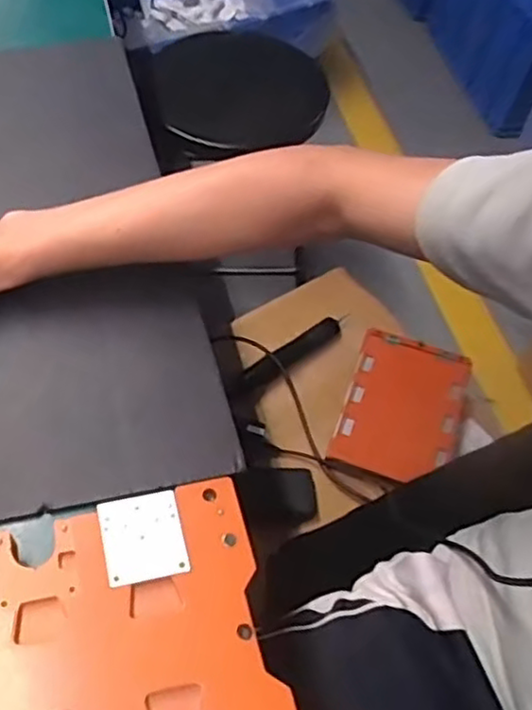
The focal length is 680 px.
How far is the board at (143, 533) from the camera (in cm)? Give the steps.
Edge pixels: (134, 496), (151, 581)
True size ≈ 4.8 cm
Size in pixels = √((151 − 134)² + (581 − 496)²) = 87 px
Distance from the camera = focal length × true size / size in pixels = 680 × 4.8 / 87 = 37.5 cm
